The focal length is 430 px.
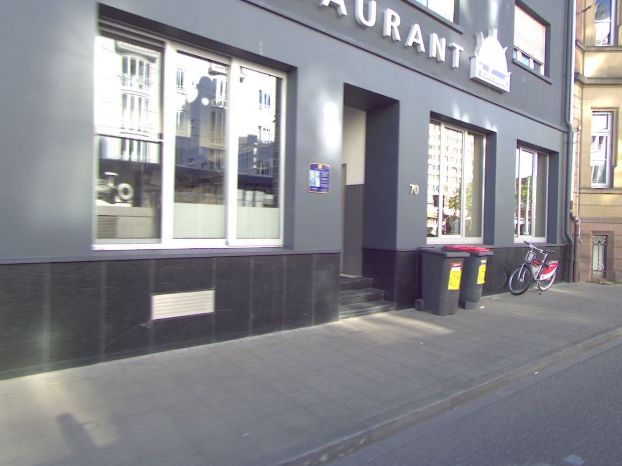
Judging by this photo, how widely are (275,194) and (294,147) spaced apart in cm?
72

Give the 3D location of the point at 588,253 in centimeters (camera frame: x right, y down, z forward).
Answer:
(780, 56, 1178)

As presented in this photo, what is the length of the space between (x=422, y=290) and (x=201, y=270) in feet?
13.0

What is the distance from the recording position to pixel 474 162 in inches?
372

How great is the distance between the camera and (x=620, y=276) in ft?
38.2

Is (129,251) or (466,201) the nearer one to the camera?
(129,251)

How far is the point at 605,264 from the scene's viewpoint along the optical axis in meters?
12.0

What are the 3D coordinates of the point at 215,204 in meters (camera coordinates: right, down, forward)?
(-1.18, -0.35, 5.37)

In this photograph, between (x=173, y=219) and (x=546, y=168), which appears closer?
(x=173, y=219)

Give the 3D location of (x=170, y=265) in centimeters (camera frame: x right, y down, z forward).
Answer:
(-149, 33, 464)

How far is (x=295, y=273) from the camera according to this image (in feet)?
18.4

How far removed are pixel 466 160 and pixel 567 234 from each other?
4.77 meters

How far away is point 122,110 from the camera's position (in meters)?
6.11

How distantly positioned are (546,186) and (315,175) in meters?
8.39

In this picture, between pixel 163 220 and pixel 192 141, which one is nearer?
pixel 163 220

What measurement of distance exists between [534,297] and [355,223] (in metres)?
4.05

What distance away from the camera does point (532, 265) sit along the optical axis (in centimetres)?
924

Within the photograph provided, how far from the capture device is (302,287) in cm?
568

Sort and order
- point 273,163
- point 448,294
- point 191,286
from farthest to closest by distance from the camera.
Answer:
point 448,294 > point 273,163 > point 191,286

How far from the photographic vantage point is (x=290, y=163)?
581 cm

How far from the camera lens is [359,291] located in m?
6.88

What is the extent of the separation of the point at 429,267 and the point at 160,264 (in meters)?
4.22

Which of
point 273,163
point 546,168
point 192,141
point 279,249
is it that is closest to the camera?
point 279,249
